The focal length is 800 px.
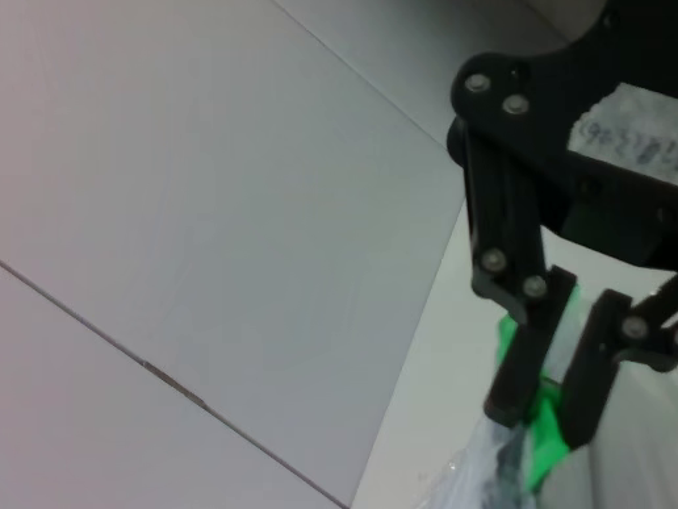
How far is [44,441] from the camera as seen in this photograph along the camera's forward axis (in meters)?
0.462

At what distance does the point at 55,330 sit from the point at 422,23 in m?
0.587

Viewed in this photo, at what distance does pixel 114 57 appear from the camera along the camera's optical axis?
62.5 centimetres

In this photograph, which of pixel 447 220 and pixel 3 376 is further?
pixel 447 220

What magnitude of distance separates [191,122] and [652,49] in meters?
0.519

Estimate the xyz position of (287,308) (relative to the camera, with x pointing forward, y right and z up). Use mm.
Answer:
(605, -39, -41)

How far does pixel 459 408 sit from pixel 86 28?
1.309 ft

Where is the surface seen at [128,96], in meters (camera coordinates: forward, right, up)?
(0.615, -0.160, 0.120)

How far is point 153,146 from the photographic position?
60.6 centimetres

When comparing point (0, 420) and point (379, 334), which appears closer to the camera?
point (0, 420)

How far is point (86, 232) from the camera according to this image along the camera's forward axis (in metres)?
0.540

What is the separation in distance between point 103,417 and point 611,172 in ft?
1.320

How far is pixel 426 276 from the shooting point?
713mm

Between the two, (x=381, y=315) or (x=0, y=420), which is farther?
(x=381, y=315)

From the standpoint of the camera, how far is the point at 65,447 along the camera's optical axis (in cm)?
46.6

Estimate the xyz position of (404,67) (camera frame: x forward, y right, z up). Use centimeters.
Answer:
(85.1, 6.9, 20.0)

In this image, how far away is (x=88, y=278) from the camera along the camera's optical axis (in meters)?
0.525

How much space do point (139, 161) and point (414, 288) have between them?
256mm

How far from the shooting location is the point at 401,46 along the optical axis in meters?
0.867

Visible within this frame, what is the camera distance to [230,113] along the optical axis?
2.197 ft

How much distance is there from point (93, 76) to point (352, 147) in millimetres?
240
